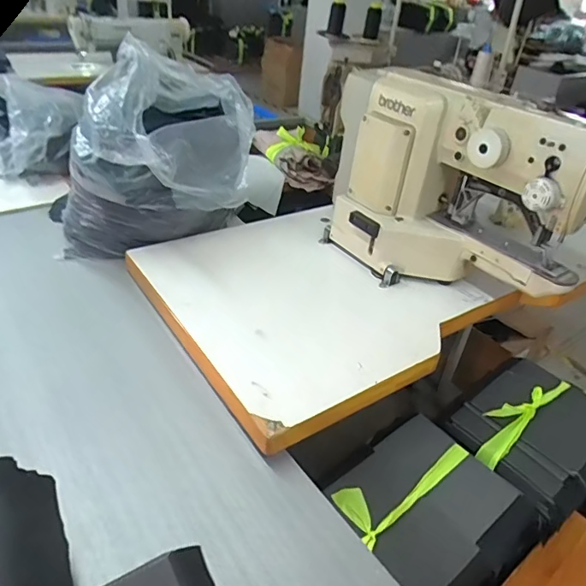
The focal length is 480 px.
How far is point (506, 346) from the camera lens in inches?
67.06

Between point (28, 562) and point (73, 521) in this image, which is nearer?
point (28, 562)

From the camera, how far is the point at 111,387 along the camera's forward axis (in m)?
0.775

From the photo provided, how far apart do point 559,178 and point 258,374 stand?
1.855 ft

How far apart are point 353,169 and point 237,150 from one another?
0.254 meters

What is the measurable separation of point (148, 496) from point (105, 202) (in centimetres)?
61.6

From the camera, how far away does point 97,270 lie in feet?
3.455

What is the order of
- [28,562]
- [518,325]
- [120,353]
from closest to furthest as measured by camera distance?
[28,562], [120,353], [518,325]

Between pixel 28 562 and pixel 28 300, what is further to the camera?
pixel 28 300

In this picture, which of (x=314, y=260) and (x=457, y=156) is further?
(x=314, y=260)

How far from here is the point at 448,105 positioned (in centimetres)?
87.7

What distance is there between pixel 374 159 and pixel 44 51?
2080 millimetres

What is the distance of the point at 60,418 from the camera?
2.405 ft

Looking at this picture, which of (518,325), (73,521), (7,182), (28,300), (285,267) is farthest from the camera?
(518,325)

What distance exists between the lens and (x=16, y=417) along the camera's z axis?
29.03 inches

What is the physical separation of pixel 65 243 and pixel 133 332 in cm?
34.4

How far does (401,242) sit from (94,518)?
2.415 feet

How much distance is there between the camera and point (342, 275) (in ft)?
3.535

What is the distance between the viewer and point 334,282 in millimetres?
1057

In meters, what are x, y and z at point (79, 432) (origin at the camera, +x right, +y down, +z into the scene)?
(-0.316, 0.206, 0.715)

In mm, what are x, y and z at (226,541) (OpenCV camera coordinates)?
(-85, 315, 614)

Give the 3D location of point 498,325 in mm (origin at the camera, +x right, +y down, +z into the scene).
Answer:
(721, 114, 1700)

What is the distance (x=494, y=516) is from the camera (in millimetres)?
784
